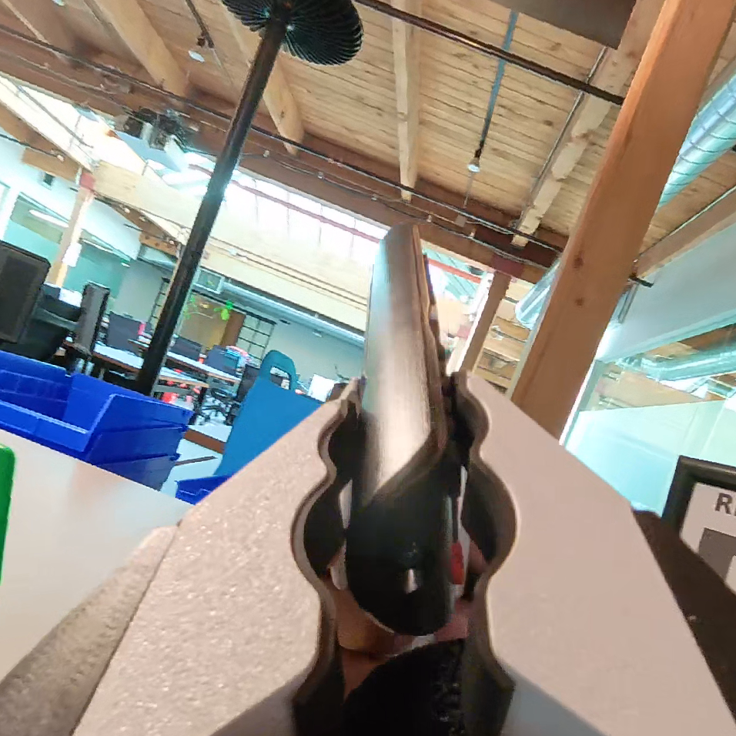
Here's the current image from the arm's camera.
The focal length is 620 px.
Looking at this photo, what's the depth of the point at (405, 257) in m?
=> The camera sees the point at (405, 257) at a depth of 0.15m.
Distance of the point at (463, 41) from the lens in m?
=> The point at (463, 41) sits 3.60m from the camera.
Tell me whether the point at (599, 146) is closer to the camera than the point at (513, 578). (yes/no)
=> No
In three-dimensional space, how far apart are the point at (463, 41) and the point at (599, 146) in m?
=> The real-world distance between the point at (463, 41) and the point at (599, 146) is approximately 1.40m.
Please tell me the depth of the point at (489, 59) as seen from the camera. Measure in m.
=> As far as I can tell, the point at (489, 59) is 4.21m from the camera.
Find the distance between the point at (460, 379) and the camera. Measure in m.
=> The depth of the point at (460, 379) is 0.13m.
The point at (569, 403) is how far from the camera in m?
=> Measured from the camera, the point at (569, 403) is 1.74m away.
